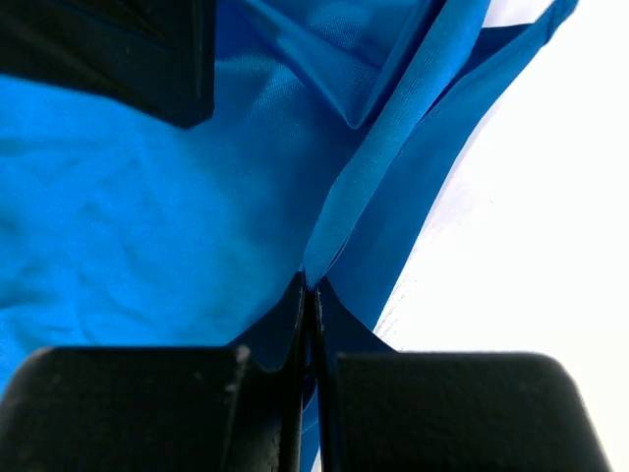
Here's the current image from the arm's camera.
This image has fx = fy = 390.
### What's the depth to pixel [19, 153]?
17.5cm.

### Assess if pixel [421, 70] is at a larger distance from the camera than pixel [49, 173].
Nope.

### Pixel [388, 166] and pixel [428, 333]: which one is nearer to the camera?
Pixel [388, 166].

### distance pixel [388, 166] and pixel [188, 206]
9.1cm.

### How far away does pixel [356, 257] sit from the point where this was shot?
16.3cm.

### Work out how far pixel [188, 206] is from the camera's viewpoint.
17.4cm.

